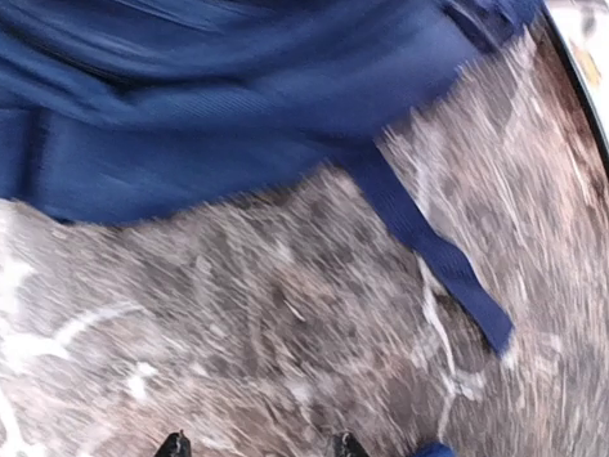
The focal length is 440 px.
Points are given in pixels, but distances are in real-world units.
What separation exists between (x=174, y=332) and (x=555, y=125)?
0.997ft

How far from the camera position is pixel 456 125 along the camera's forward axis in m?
0.27

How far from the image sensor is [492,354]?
246mm

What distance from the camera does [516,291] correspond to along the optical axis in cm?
25.9

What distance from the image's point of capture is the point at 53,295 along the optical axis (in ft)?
0.60

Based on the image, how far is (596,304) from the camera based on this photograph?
282 mm

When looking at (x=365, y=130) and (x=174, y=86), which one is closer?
(x=174, y=86)

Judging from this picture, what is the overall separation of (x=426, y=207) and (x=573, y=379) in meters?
0.17

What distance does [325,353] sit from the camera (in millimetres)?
217

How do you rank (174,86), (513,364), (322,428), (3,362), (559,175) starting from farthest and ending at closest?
(559,175) > (513,364) > (322,428) > (3,362) > (174,86)

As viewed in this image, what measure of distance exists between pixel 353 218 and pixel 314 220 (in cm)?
2.2

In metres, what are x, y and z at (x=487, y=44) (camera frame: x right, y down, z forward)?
(0.092, -0.091, 0.195)

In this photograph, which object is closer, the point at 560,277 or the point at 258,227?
the point at 258,227

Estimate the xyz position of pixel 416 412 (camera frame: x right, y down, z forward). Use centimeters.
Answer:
(6.4, 10.1, 22.5)

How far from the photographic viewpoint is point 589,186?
0.983 feet

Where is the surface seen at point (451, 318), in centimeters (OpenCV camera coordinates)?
(8.5, 5.1, 24.1)

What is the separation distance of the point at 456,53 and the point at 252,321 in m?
0.16

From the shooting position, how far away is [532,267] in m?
0.27

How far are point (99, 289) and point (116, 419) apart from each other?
0.06 metres

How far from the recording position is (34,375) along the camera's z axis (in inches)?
6.83

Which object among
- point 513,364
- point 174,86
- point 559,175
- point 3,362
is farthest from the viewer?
point 559,175

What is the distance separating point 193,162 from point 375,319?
123 mm

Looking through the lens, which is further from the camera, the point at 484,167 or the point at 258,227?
the point at 484,167
